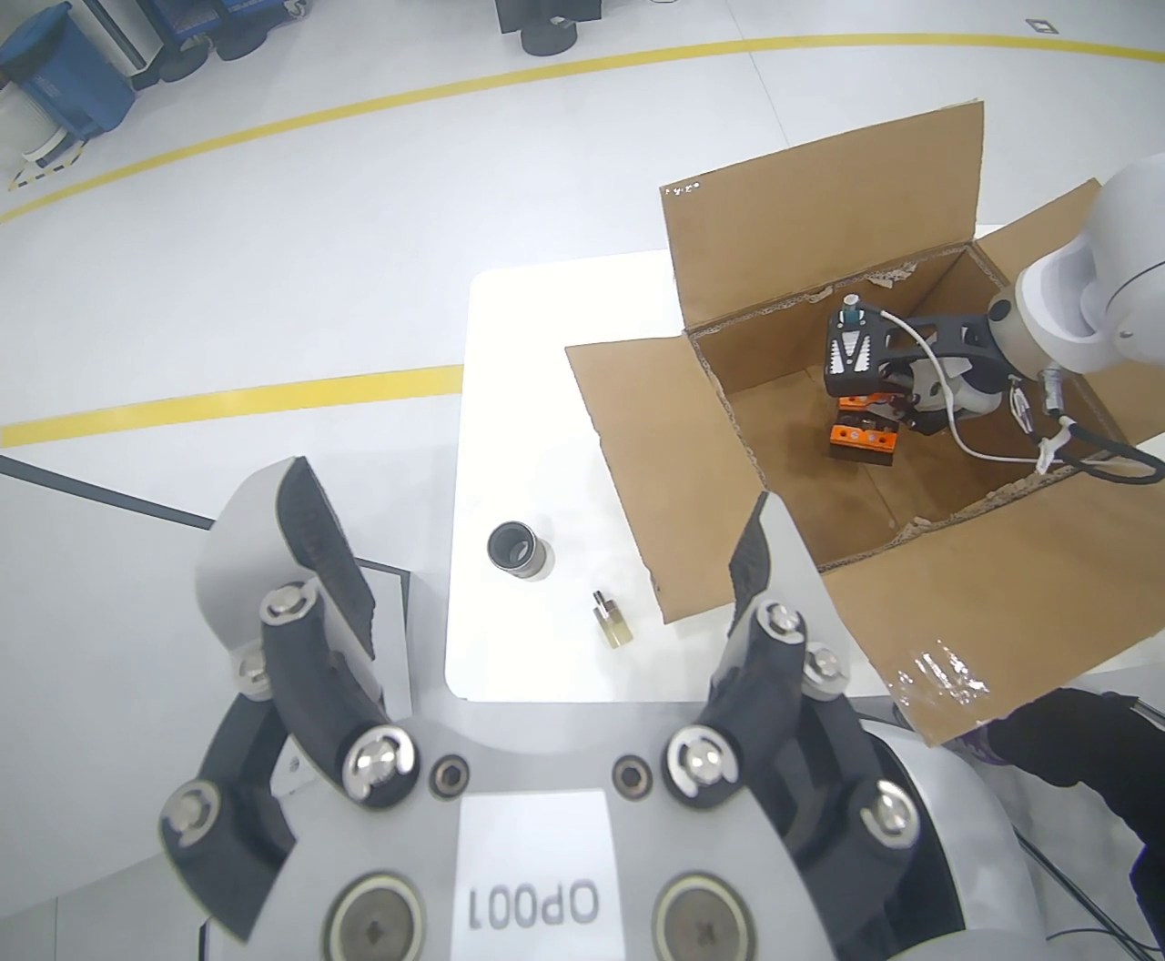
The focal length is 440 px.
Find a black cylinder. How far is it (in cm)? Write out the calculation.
Position in the image: (516, 549)
Edge pixels: (501, 569), (533, 533)
Size in the image = √((533 − 501)² + (569 − 533)²) = 48 px
True size ≈ 4.8 cm
Distance = focal length × true size ÷ size in the image = 440 × 4.8 ÷ 48 = 44.0 cm
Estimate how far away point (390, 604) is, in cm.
100.9
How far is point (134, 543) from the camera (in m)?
0.432
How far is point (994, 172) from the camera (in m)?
1.344
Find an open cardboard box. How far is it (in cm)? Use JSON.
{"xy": [937, 190], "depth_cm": 32.9}
